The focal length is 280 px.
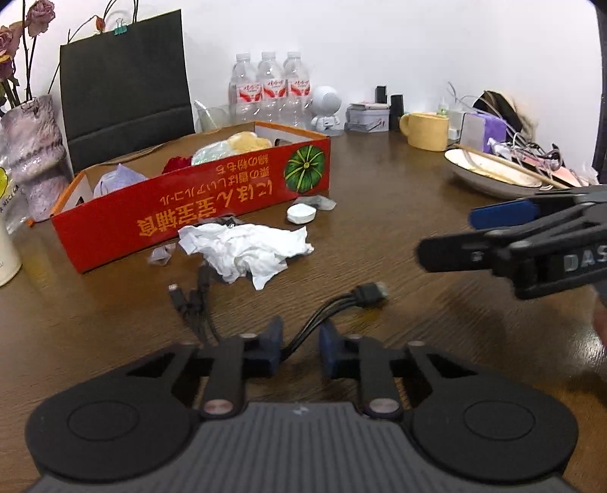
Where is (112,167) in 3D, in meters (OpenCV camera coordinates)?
(-0.314, -0.145, 0.374)

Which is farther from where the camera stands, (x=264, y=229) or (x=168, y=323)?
(x=264, y=229)

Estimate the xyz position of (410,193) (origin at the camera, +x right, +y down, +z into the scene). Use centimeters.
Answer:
(14.3, -8.2, 35.1)

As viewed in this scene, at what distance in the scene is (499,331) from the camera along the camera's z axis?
0.158 meters

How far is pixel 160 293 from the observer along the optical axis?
0.209m

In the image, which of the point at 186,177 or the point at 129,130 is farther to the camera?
the point at 129,130

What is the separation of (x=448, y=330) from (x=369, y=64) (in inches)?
31.56

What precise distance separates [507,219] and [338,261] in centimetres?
14.5

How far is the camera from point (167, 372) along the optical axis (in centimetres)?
7.0

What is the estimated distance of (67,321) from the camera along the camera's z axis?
0.179 metres

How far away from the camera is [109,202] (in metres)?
0.217

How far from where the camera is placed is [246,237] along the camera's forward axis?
22.0 centimetres

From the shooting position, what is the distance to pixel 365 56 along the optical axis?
658mm

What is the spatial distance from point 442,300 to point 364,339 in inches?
4.71

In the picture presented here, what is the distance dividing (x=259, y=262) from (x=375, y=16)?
843 millimetres

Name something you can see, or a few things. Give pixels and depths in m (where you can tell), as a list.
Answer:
- counter (417,322): 0.175 m
- black multi-plug cable (322,314)

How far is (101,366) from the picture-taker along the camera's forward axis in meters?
0.147

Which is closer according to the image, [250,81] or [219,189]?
[219,189]
